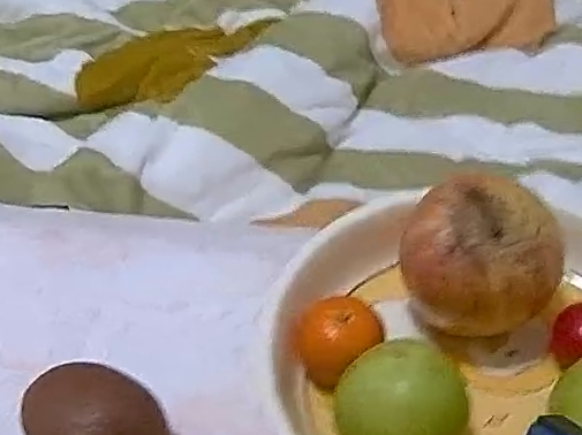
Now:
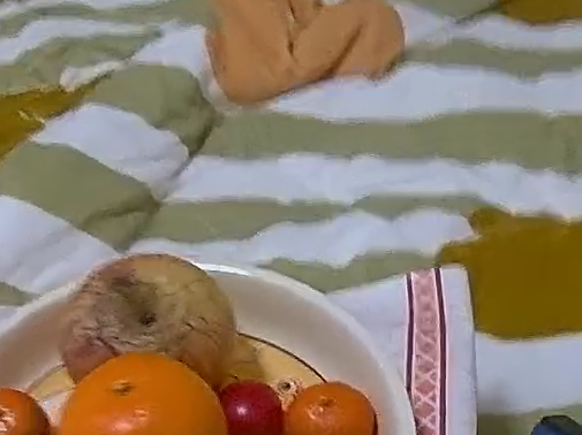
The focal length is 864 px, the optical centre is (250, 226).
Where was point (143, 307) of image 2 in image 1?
[494, 221]
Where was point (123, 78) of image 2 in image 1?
[296, 25]
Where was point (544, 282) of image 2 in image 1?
out of view
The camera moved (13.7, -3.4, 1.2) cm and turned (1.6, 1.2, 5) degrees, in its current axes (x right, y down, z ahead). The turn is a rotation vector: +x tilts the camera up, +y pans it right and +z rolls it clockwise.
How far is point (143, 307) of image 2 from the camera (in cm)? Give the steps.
In image 1: (494, 221)
Lens distortion: too large to triangulate
Depth ≈ 34.1 cm
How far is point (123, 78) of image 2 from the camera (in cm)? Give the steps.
In image 1: (296, 25)
Lens distortion: small
Without the rotation = (296, 25) rotated by (-1.6, -1.2, -5) degrees = (261, 48)
Parallax in x = 261 − 123 = 138 px
Pixels from centre = 261 − 250 = 11 px
Depth = (focal length × move right − pixels from centre × move ahead) / parallax = (864 × 13.7 − 11 × 1.2) / 138 = (11836.8 − 13.2) / 138 = 11823.6 / 138 = 85.7 cm
